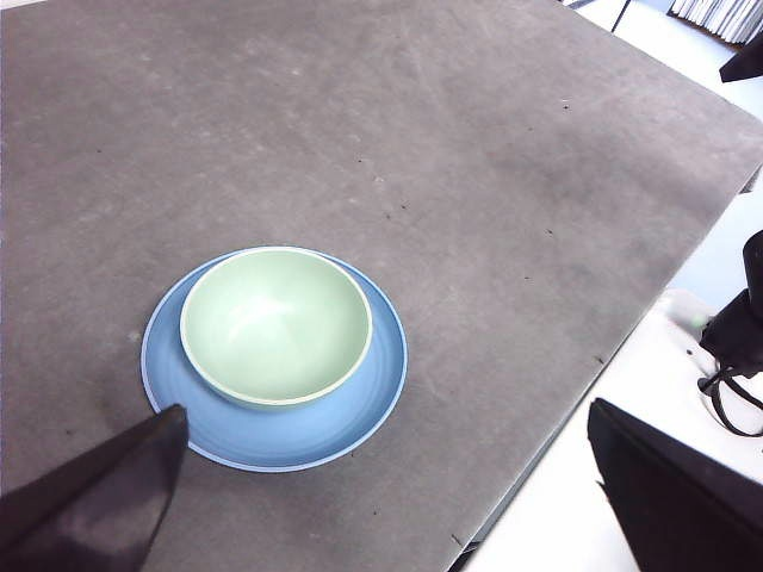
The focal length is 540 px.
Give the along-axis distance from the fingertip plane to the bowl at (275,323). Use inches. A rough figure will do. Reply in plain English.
Around 12in to go.

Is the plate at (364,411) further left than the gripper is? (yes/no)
yes

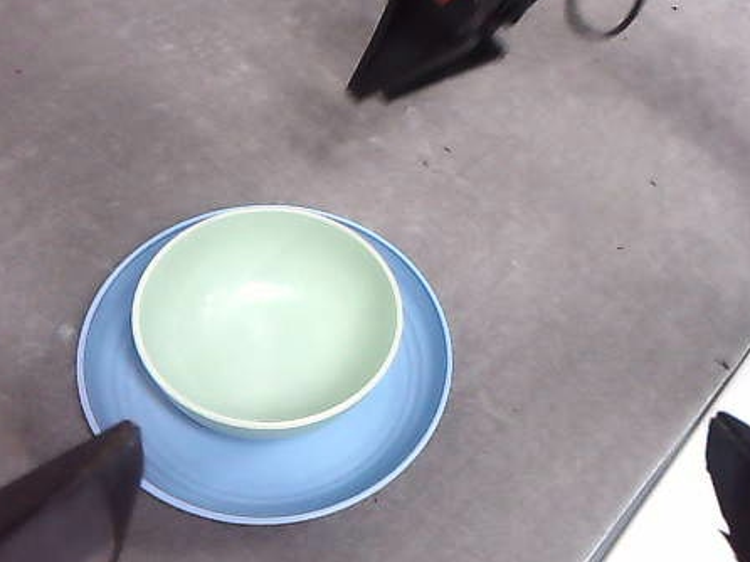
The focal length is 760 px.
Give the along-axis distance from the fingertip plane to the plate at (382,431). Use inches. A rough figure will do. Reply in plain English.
Around 10in to go.

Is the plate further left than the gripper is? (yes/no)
yes

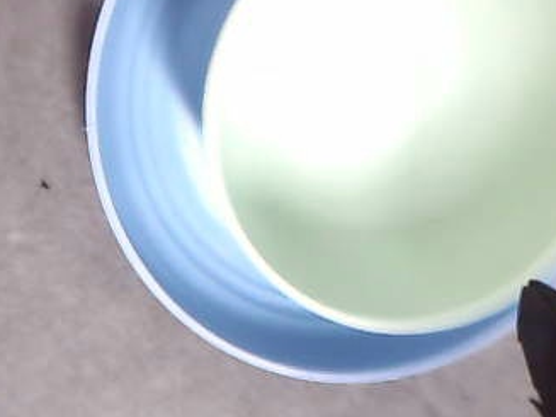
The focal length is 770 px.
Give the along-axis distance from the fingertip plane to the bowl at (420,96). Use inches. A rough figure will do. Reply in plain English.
Around 7in to go.

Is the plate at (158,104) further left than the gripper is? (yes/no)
yes

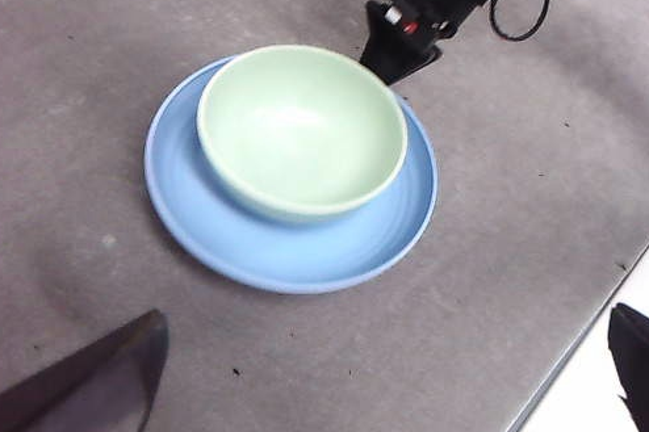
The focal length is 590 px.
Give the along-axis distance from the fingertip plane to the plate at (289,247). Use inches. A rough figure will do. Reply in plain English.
Around 11in to go.

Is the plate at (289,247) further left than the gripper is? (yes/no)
yes

